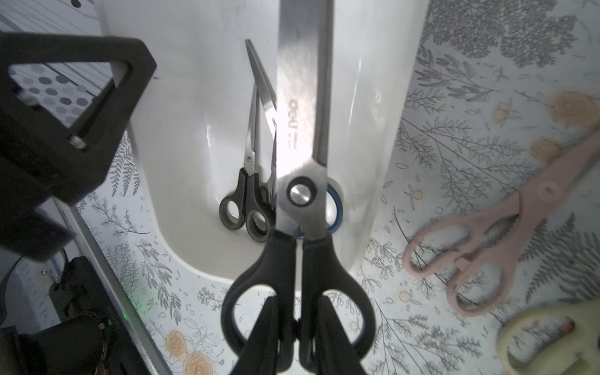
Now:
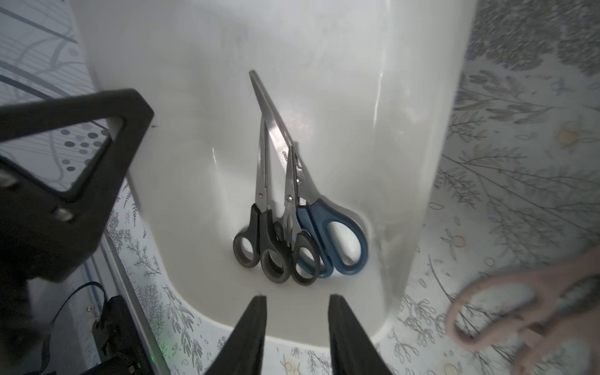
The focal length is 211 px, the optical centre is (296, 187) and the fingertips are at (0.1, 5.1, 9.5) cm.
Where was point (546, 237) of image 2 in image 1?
[479, 190]
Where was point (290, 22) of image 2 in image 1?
out of view
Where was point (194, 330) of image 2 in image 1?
[172, 284]
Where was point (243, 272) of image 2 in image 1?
[228, 234]
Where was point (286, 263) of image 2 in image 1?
[269, 224]
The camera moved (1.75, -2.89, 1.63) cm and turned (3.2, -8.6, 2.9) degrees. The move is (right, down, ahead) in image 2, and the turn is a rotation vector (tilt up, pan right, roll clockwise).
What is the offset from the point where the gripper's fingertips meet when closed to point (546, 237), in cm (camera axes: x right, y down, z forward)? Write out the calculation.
Same point in image 1: (479, 190)
Lens distortion: small
With the camera's turn undone = (479, 190) rotated by (-3.2, 8.6, -2.9) degrees = (544, 192)
Disparity in y = 192 - 237 = -45 px
Pixels from centre = 192 - 187 = 5 px
Depth = (focal length * move down - pixels from centre * move ahead) / disparity = (211 * (-2.89) - 5 * 1.63) / (-45) = (-609.79 - 8.15) / (-45) = -617.94 / (-45) = 13.7 cm
Right of the camera ≈ 16.3 cm
Down from the camera ≈ 3.0 cm
From the fingertips = (right, down, depth) - fingertips = (16.3, 3.0, 13.7) - (0.1, 5.1, 9.5) = (16.2, -2.1, 4.2) cm
Between the fingers? no
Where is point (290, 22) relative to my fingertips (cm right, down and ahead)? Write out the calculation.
Same point in image 1: out of view, so can't triangulate
Estimated depth ≈ 13.0 cm
Right of the camera ≈ -0.4 cm
Down from the camera ≈ -9.5 cm
From the fingertips = (right, down, depth) - fingertips = (-0.4, -9.5, 13.0) - (0.1, 5.1, 9.5) = (-0.5, -14.6, 3.5) cm
Between the fingers? no
